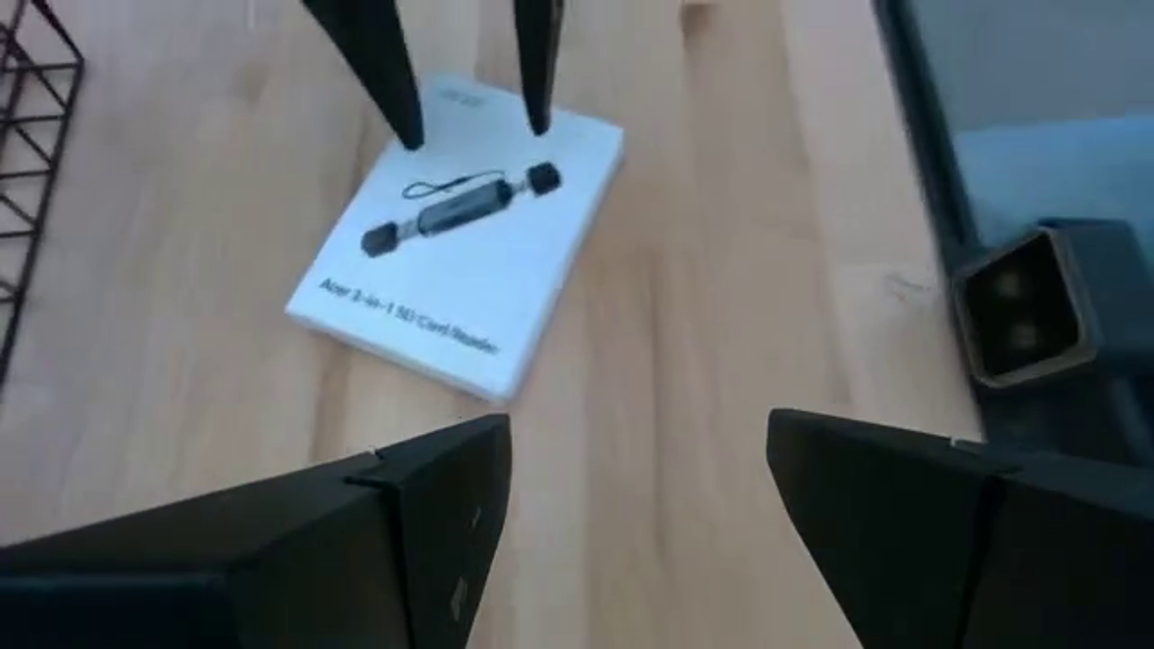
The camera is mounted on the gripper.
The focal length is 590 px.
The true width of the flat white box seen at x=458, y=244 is 8.4cm.
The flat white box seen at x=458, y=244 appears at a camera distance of 20.9cm.
